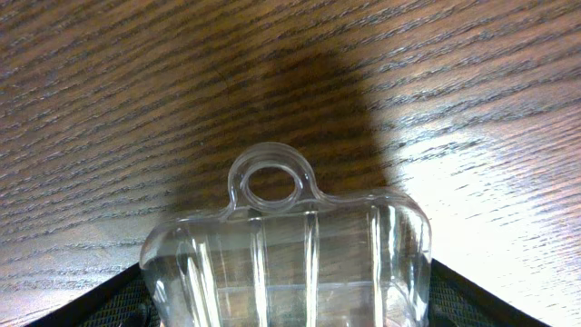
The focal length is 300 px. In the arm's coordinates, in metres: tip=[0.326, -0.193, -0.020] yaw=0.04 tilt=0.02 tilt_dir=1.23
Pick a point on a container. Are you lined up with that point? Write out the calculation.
Container: at (311, 259)
Spot straight below the gripper: (287, 270)
Offset right in the image ≈ 0.006 m
Offset up in the image ≈ 0.020 m
Image right, in the arm's axes = (cos(yaw), sin(yaw)) = (cos(0.04), sin(0.04)) = (0.999, 0.040)
Image up, in the arm's axes = (-sin(yaw), cos(yaw)) = (-0.040, 0.999)
Move = offset right · image right + offset up · image up = 0.006 · (0.999, 0.040) + 0.020 · (-0.040, 0.999) = (0.005, 0.020) m
Target = tip + move = (0.326, -0.193) + (0.005, 0.020) = (0.331, -0.173) m
Length of the move = √(0.005² + 0.020²) = 0.021 m
Lined up (within 0.02 m)? 0.021 ≥ 0.02, so no
